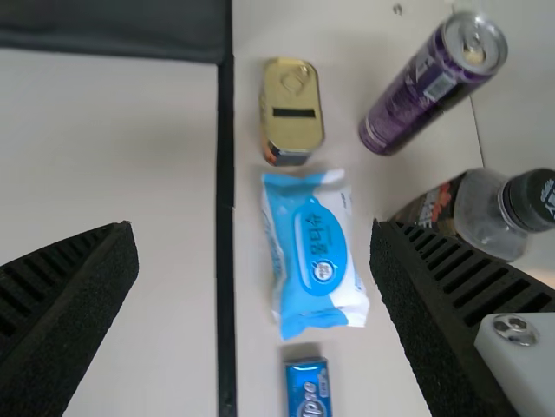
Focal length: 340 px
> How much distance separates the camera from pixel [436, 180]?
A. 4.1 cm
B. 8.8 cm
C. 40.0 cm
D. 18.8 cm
C
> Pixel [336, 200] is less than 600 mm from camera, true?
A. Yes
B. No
A
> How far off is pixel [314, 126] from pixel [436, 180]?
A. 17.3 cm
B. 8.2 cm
A
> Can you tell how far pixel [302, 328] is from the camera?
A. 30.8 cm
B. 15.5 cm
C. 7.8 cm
A
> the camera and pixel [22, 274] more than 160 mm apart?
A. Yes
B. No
B
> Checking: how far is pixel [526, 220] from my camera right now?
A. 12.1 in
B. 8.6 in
B
